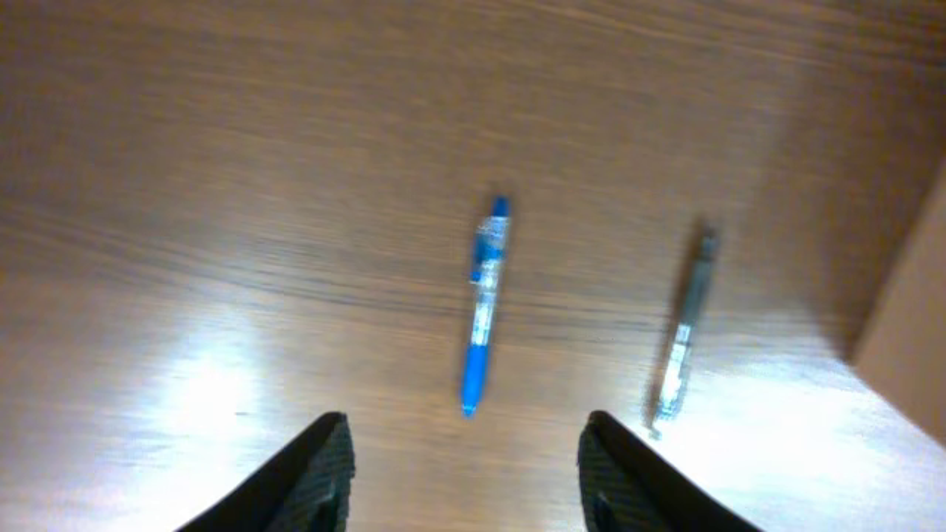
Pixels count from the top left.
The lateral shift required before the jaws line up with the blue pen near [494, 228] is 0.5 inches to the right.
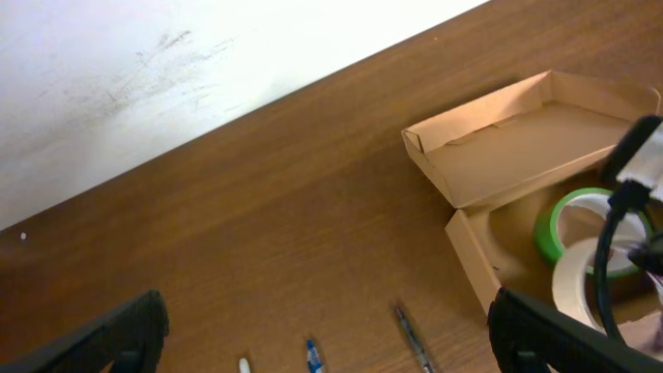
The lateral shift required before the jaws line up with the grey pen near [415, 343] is 3.8 inches to the right.
